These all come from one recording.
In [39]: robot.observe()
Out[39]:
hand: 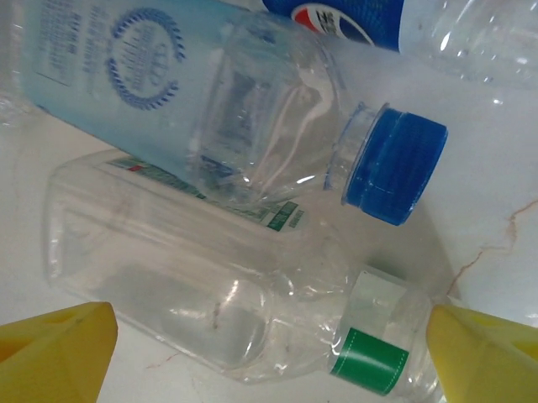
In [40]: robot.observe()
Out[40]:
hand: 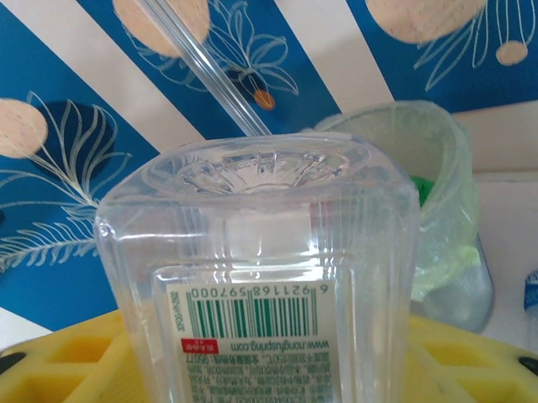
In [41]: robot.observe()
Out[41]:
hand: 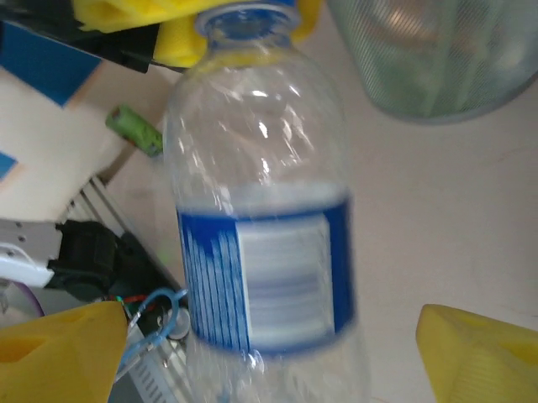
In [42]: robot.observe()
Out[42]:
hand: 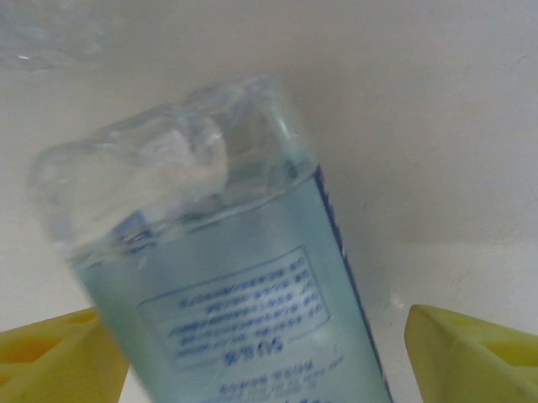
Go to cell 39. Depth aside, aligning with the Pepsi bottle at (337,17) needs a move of 1.6 cm right and 7.7 cm up.
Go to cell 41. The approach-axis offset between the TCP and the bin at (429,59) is 26.5 cm.
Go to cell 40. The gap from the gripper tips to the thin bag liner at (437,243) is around 21.5 cm.
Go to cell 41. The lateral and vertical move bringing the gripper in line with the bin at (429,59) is 14.7 cm right and 5.4 cm up.
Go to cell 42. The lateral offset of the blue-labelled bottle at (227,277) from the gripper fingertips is 0.8 cm left.
